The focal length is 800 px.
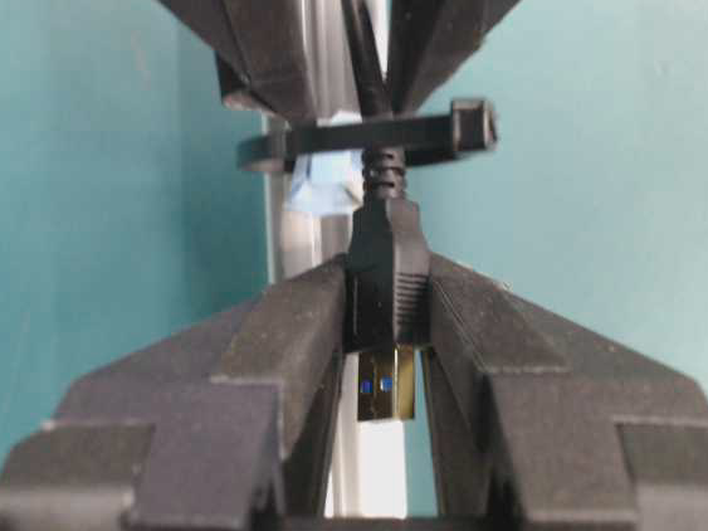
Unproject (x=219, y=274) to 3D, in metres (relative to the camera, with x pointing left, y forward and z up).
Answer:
(0.036, 0.214, -0.003)

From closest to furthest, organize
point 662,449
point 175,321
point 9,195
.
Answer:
point 662,449 → point 175,321 → point 9,195

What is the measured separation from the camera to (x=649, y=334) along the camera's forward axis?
0.111 metres

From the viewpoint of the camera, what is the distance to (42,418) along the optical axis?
9.2 cm

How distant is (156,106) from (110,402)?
0.134 meters

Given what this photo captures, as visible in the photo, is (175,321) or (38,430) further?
(175,321)

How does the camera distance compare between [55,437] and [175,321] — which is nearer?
[55,437]

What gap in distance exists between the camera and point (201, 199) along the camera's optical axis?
21.3cm

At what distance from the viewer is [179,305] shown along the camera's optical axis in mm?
134

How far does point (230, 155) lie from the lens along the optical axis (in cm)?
21.3

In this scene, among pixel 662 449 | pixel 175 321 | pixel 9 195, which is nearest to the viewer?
pixel 662 449

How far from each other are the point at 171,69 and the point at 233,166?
30 millimetres

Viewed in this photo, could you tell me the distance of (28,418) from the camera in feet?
0.300

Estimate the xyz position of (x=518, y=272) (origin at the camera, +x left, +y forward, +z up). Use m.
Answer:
(-0.046, 0.224, -0.002)

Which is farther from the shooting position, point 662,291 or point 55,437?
point 662,291

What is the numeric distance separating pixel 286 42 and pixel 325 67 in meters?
0.081

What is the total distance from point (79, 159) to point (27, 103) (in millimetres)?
20

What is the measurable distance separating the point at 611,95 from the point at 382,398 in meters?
0.140

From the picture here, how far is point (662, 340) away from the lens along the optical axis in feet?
0.354

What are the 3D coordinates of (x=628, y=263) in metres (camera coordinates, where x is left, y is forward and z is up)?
(-0.078, 0.227, 0.001)

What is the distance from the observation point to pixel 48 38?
0.209 m

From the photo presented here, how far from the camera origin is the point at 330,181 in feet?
0.591

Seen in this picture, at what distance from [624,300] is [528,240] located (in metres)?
0.033
